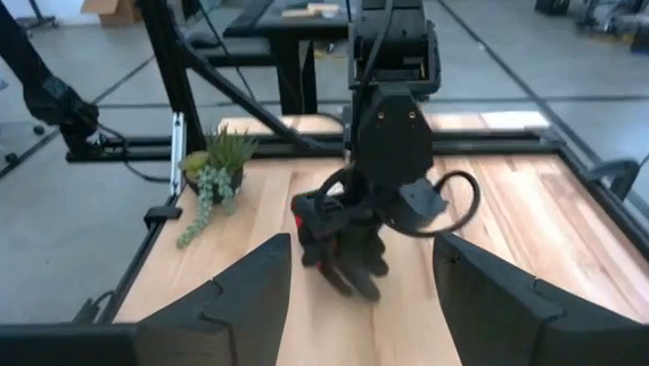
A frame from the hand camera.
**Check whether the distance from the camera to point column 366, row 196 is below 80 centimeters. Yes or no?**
Yes

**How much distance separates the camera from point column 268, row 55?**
114.1 centimeters

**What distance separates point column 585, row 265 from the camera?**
50.5 centimeters

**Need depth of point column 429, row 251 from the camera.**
54.0 centimeters

